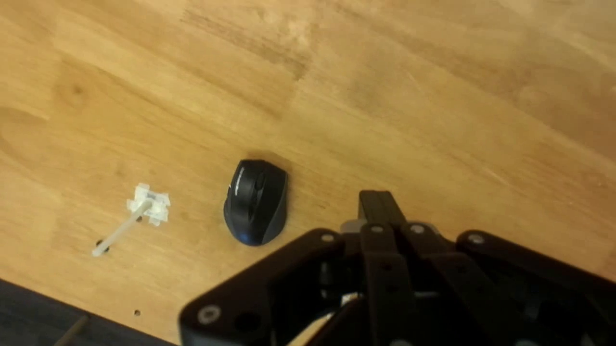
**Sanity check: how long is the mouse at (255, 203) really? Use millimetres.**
101 millimetres.

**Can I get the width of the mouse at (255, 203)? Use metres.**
0.067 metres.

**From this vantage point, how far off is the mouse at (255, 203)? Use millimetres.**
378 millimetres.

